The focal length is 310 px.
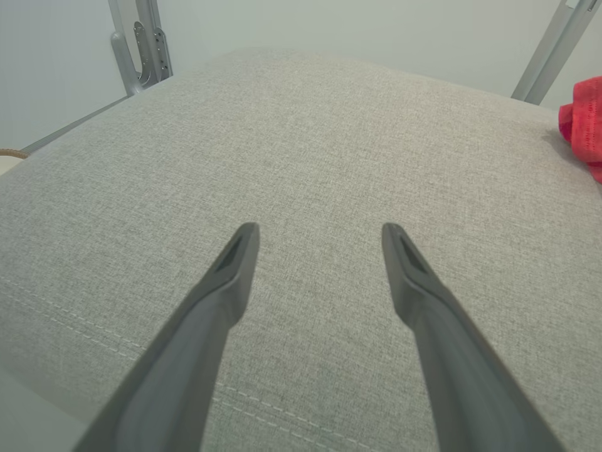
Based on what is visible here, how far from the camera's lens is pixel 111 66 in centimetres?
80.7

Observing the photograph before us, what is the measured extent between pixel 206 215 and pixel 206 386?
158 millimetres

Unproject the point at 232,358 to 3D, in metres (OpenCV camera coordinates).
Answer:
(-0.037, 0.073, 0.170)

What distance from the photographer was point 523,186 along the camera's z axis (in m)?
0.25

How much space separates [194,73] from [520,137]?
1.256ft

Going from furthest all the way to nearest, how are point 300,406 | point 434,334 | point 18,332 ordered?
point 18,332
point 300,406
point 434,334

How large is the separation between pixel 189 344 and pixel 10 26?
85.9 cm

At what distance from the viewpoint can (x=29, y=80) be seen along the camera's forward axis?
63.9cm

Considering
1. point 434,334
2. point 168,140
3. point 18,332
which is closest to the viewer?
point 434,334

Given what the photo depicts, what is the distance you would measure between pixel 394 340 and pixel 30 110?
0.88 meters

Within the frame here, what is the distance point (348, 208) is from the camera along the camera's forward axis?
0.22 meters

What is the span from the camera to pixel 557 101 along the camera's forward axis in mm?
660

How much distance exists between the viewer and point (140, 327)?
0.586 feet

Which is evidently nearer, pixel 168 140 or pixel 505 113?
pixel 168 140

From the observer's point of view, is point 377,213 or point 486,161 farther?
point 486,161

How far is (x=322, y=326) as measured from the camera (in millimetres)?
175

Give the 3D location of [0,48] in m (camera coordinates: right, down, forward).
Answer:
(-0.594, -0.349, 0.569)

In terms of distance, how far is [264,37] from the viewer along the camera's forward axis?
793mm

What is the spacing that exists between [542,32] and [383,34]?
1.079 ft

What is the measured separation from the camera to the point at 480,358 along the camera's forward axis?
0.198ft

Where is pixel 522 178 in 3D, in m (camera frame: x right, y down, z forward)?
(0.192, -0.041, 0.255)

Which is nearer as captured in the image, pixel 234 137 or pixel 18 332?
pixel 18 332

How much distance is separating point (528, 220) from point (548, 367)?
0.11m
